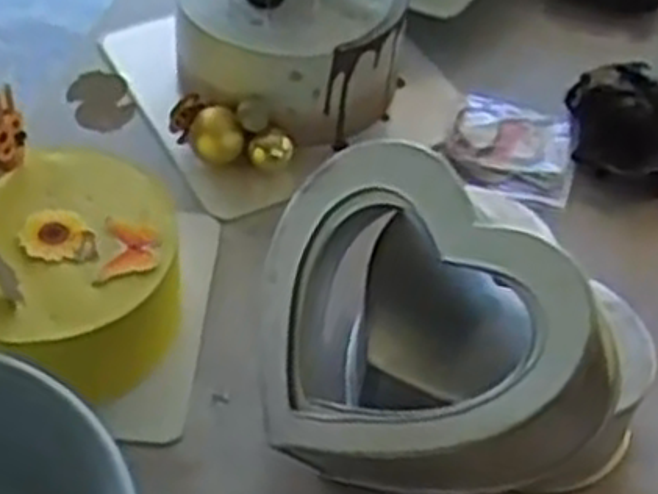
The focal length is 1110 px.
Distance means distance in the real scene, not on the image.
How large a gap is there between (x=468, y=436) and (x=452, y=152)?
36.6 centimetres

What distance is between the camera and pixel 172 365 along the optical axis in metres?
0.76

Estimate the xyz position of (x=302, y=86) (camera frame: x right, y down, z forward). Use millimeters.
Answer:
(-21, -127, 873)

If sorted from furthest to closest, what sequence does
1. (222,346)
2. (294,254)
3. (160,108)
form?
1. (160,108)
2. (222,346)
3. (294,254)

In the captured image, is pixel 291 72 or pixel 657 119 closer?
pixel 291 72

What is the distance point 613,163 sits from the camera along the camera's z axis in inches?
36.01

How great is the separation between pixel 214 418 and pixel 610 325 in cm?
26.6

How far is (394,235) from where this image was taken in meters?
0.77

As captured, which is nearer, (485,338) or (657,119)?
(485,338)

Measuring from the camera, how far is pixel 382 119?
949 millimetres

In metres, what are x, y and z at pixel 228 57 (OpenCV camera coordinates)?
(-0.078, -0.148, 0.854)

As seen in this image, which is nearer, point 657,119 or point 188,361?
point 188,361

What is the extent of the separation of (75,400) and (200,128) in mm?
322

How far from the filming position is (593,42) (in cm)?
107.3

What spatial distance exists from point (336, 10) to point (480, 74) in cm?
18.1

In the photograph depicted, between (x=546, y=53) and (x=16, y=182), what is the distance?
518 mm

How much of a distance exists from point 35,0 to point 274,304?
5.275ft

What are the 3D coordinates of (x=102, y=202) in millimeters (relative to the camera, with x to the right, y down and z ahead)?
(-158, -31, 764)

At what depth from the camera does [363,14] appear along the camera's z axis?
0.90 m

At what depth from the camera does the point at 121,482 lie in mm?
592

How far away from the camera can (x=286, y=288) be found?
705 mm

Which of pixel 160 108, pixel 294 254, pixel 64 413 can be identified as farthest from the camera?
pixel 160 108

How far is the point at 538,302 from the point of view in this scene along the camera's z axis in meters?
0.63
